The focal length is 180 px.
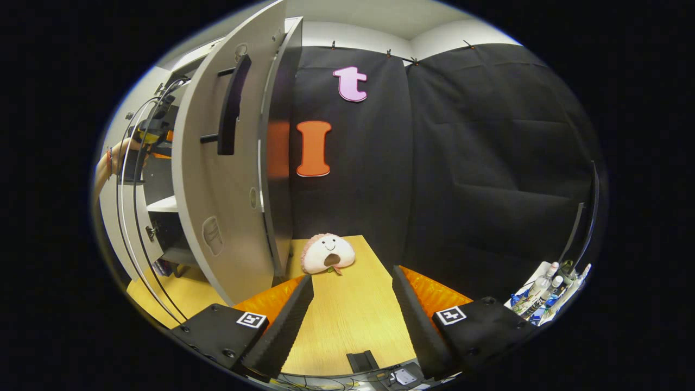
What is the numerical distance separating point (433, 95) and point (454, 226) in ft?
2.854

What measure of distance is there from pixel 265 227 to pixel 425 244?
88.4 cm

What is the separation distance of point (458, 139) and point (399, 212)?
0.591m

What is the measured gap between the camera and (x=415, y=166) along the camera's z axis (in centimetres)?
94.6

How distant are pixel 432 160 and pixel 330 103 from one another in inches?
25.82

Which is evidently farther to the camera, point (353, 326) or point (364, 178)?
point (364, 178)

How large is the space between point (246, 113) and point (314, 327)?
1.850 feet

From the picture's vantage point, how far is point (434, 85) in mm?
733

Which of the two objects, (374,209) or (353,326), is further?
(374,209)

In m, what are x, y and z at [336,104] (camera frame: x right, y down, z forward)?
(-0.057, -0.587, 0.803)

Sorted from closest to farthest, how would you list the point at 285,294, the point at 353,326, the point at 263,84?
the point at 285,294
the point at 263,84
the point at 353,326

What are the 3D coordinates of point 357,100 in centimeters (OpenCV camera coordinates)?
(5.4, -63.5, 82.5)

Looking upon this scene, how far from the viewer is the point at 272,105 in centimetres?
33.0

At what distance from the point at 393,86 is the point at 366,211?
92.2cm

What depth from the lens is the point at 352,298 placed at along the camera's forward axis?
458mm

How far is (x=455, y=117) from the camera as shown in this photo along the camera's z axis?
0.683 meters

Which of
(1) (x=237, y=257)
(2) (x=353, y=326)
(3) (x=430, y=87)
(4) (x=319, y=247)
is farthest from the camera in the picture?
(3) (x=430, y=87)

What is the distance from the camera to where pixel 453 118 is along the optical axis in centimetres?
69.5

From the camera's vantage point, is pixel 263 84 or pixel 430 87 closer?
pixel 263 84

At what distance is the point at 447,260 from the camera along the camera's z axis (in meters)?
0.794

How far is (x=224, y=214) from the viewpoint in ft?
0.609

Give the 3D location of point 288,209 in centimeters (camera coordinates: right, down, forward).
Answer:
(-22.7, 4.3, 63.4)

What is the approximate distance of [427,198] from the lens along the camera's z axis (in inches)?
35.56
